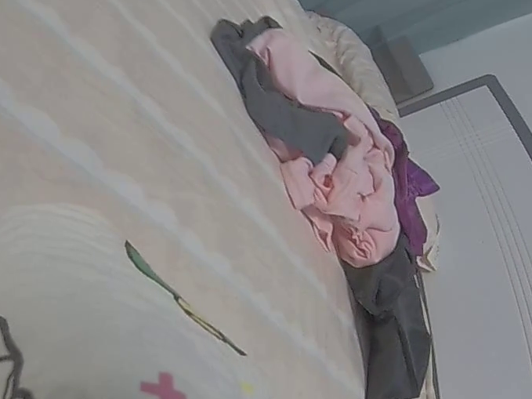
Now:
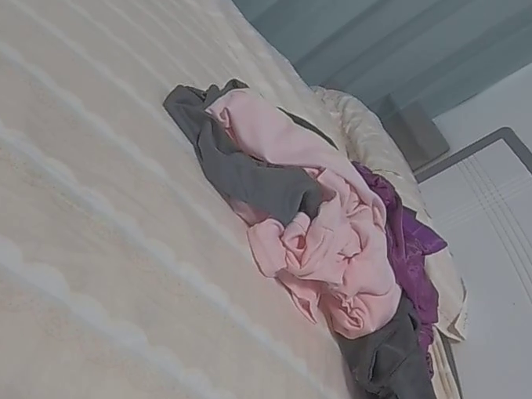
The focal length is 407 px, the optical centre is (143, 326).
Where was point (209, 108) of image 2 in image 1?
[250, 45]
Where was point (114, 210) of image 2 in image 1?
[195, 148]
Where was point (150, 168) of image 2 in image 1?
[212, 106]
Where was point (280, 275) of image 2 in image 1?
[306, 208]
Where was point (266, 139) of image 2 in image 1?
[298, 80]
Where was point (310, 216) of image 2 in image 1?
[337, 158]
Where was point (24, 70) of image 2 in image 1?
[106, 2]
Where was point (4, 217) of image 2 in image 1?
[123, 155]
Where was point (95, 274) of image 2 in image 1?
[192, 209]
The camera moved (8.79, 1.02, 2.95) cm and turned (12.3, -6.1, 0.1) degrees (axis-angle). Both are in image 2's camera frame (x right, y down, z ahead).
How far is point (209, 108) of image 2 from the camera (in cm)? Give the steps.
Same point in image 1: (250, 45)
Lens distortion: too large to triangulate
Estimated depth ≈ 39.0 cm
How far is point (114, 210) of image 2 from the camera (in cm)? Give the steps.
Same point in image 1: (195, 148)
Lens distortion: too large to triangulate
Estimated depth ≈ 26.6 cm
